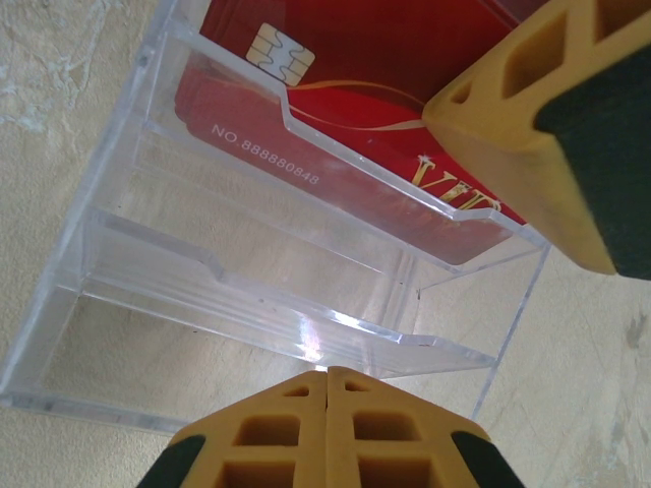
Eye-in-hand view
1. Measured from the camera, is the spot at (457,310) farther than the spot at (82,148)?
yes
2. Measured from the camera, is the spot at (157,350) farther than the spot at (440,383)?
no
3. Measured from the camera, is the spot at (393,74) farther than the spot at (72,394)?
no
